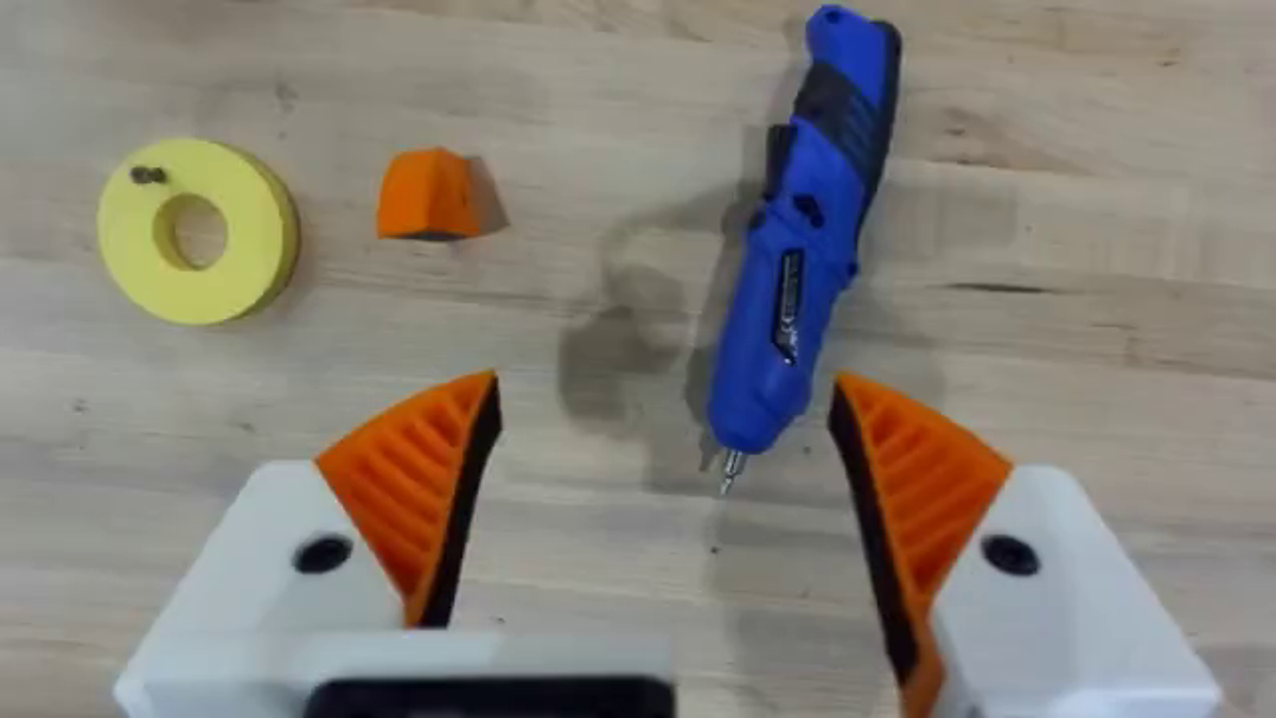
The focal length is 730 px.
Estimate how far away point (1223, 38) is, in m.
0.349
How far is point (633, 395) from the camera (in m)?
0.373
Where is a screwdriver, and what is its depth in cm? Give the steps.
Position in the image: (826, 150)
Opposite edges: (746, 242), (857, 270)
Size in pixels = √((857 − 746)² + (270 − 242)²) = 114 px
True size ≈ 5.2 cm
Distance from the camera = focal length × true size ÷ size in pixels = 730 × 5.2 ÷ 114 = 33.3 cm
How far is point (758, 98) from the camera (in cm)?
35.4
